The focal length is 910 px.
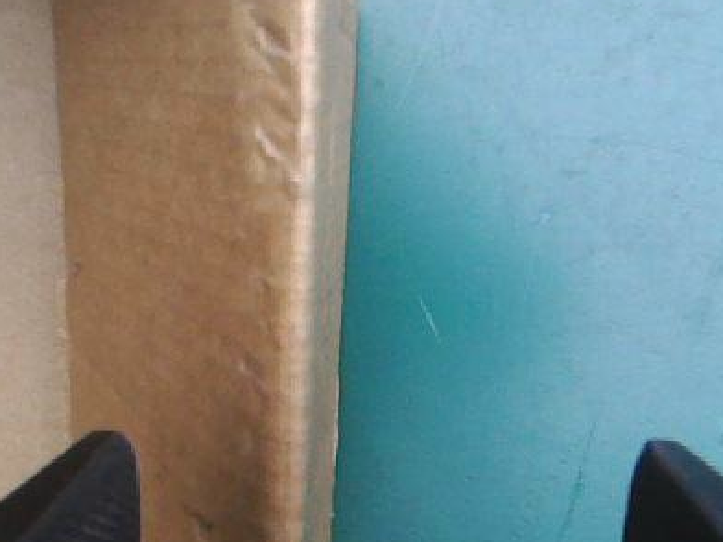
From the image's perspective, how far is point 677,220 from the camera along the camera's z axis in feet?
0.669

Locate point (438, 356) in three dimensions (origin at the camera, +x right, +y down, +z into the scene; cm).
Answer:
(1.8, 2.0, 21.2)

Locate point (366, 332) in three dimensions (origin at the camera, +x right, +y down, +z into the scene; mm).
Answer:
(1, 14, 212)

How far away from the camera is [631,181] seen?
0.664 feet

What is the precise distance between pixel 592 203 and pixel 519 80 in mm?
32

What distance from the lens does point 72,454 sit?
4.37 inches

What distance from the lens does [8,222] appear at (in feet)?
0.685

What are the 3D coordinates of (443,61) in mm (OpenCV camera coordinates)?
(18, -46, 199)

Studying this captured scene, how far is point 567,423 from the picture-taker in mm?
214

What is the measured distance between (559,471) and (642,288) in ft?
0.156

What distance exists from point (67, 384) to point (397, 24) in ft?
0.367

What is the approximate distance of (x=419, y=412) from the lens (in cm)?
21.5

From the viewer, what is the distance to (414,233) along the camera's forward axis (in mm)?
207

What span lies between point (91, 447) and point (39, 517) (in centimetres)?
1.8

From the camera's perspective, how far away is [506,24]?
0.197 m

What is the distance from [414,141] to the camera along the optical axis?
203mm

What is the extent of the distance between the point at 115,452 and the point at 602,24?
140mm

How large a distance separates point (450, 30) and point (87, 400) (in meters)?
0.112
